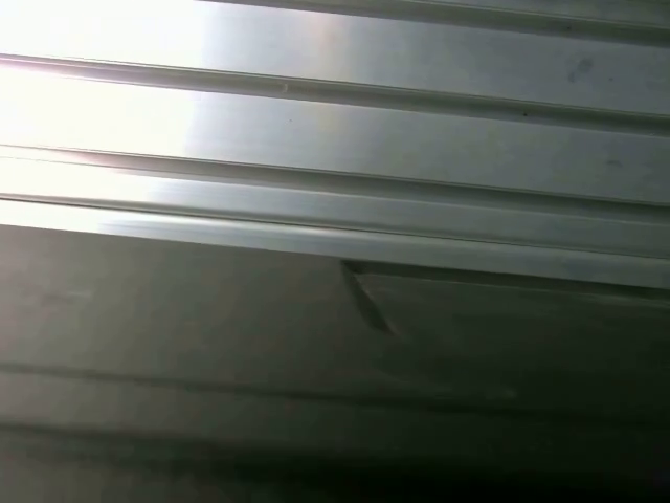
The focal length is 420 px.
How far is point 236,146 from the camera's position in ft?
0.62

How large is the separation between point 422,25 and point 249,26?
0.08 meters

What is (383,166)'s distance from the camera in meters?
0.19

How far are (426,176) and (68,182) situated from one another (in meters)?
0.17

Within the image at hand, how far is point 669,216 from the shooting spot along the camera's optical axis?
20.1cm

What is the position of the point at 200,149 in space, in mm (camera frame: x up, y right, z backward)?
(49, -62, -189)

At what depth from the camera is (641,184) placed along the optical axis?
197mm

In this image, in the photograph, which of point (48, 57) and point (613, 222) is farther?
point (613, 222)

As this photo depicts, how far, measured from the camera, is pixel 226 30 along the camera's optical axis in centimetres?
18.6

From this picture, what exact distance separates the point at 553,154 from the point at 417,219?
7.0 cm

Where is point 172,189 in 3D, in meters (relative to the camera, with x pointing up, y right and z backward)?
(0.033, -0.080, -0.202)

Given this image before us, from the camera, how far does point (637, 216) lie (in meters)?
0.20

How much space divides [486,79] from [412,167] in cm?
5.2

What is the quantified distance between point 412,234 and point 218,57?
12.3 centimetres

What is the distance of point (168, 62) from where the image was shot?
0.18 m

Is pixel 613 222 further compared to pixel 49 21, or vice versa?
pixel 613 222

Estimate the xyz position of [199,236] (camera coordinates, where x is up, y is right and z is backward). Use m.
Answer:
(0.010, -0.066, -0.203)

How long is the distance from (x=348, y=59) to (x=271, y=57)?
0.04 metres

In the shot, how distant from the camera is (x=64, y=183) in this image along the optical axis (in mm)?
201

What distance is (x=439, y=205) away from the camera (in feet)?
0.67
